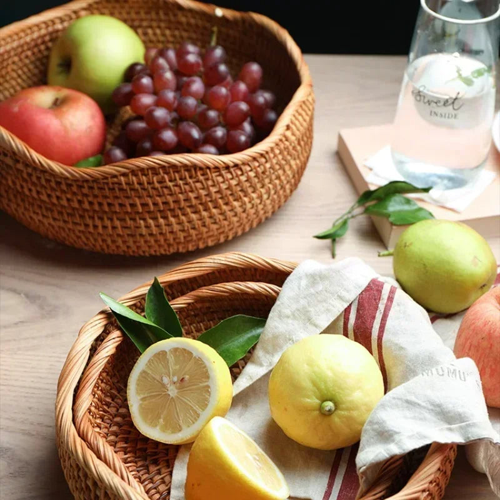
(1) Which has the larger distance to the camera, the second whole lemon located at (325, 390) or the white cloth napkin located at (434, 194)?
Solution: Looks like the white cloth napkin.
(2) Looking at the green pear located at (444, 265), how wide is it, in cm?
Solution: Best guess: 7.1cm.
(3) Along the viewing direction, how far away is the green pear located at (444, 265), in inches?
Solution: The depth is 28.1in.
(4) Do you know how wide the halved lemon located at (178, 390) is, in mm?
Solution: My estimate is 67mm.
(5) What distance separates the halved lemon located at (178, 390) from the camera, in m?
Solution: It's 0.643m away.
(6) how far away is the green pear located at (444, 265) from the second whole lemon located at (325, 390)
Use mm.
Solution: Estimated: 146mm.
